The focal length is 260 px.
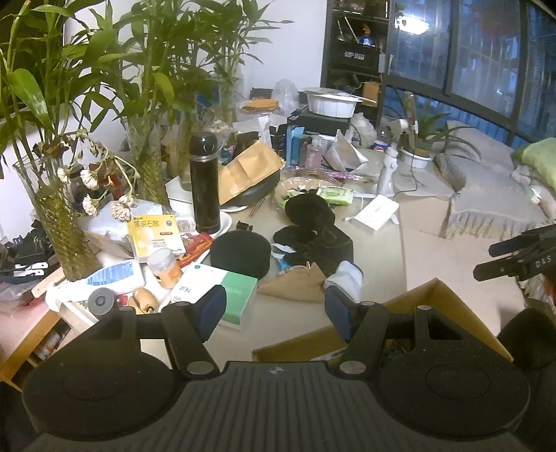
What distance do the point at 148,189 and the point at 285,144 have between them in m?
0.56

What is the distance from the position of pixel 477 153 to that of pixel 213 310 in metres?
2.09

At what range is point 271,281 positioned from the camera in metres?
0.48

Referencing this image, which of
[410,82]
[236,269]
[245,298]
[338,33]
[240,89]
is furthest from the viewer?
[410,82]

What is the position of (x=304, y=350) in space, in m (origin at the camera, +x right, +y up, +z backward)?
(0.029, -0.119, -0.239)

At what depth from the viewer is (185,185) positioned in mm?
786

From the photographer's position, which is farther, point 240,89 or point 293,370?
point 240,89

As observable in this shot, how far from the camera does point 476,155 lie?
1.42 meters

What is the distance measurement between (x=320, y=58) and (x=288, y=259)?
4.391ft

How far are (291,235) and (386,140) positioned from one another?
1.06m

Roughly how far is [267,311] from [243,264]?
10.2 cm

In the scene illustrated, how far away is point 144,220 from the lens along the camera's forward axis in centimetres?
49.3

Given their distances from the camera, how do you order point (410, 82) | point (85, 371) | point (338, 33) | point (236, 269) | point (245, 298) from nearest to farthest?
point (85, 371)
point (245, 298)
point (236, 269)
point (338, 33)
point (410, 82)

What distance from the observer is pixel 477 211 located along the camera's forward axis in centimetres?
121.1

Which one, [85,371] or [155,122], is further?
[155,122]

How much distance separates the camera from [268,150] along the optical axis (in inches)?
27.31

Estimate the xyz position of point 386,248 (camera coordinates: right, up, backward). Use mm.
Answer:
(285, -45, -623)

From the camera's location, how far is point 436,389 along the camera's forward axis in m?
0.05

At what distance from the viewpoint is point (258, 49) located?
1.34 m

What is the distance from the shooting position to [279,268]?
1.785ft

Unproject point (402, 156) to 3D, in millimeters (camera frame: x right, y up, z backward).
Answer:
(926, 542, -1664)

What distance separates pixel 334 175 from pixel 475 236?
119.8cm

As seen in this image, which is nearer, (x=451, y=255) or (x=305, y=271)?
(x=305, y=271)
